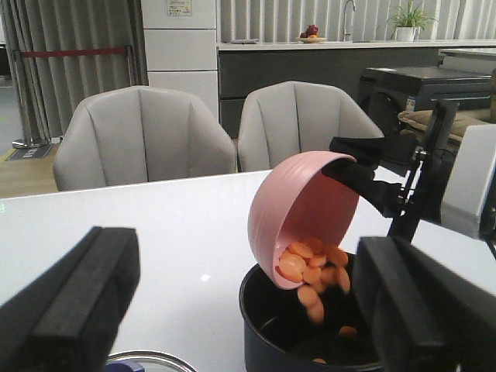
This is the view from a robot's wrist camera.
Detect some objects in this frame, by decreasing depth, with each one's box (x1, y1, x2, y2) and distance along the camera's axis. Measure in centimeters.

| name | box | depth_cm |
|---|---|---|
| beige chair | [238, 81, 384, 171] | 124.8 |
| beige chair | [53, 86, 237, 191] | 113.3 |
| black pot | [239, 265, 383, 372] | 43.7 |
| orange carrot slice | [301, 237, 324, 253] | 38.7 |
| orange carrot slice | [325, 245, 349, 267] | 37.6 |
| orange carrot slice | [288, 242, 313, 258] | 37.4 |
| orange carrot slice | [308, 253, 327, 267] | 36.7 |
| orange carrot slice | [336, 267, 351, 294] | 36.5 |
| orange carrot slice | [321, 267, 338, 287] | 36.5 |
| orange carrot slice | [302, 267, 321, 284] | 35.9 |
| orange carrot slice | [297, 285, 320, 308] | 35.6 |
| orange carrot slice | [307, 298, 325, 326] | 35.4 |

